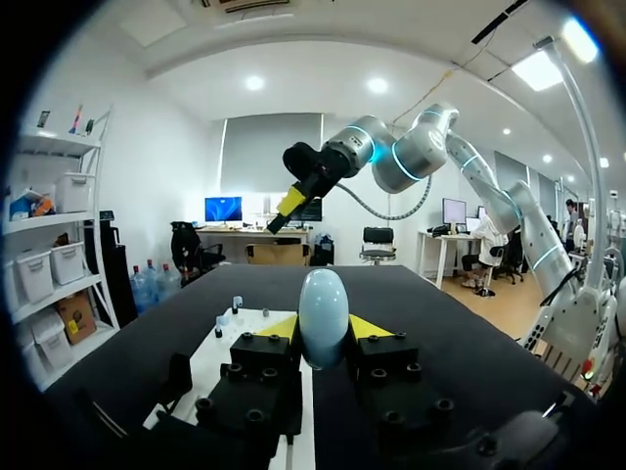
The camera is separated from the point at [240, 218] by 2.72 m.
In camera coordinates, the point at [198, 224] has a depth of 2.54 m.
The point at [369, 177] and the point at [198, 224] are 2.56 m apart.
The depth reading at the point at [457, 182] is 2.62 m.
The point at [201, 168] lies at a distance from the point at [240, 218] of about 1.08 m.
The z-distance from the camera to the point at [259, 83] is 1.85 m.
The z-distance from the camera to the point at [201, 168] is 2.65 m.
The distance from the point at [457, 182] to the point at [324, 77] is 2.42 m.
